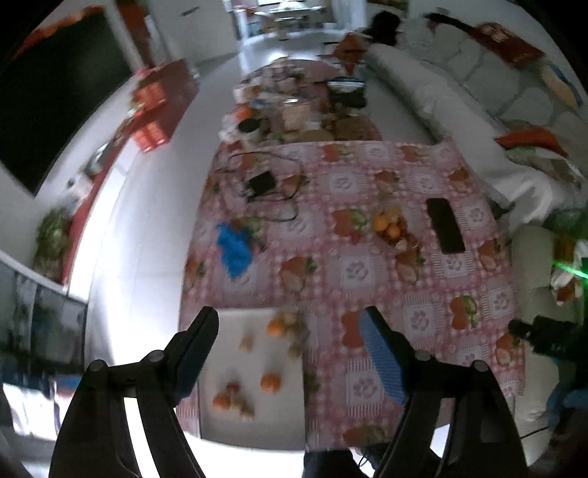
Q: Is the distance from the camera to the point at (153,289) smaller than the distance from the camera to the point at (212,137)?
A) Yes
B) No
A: A) Yes
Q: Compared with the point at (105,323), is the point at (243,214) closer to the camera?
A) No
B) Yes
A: B) Yes
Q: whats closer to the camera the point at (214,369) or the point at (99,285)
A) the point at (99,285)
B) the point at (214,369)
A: B) the point at (214,369)
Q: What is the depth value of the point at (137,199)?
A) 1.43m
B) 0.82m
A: A) 1.43m
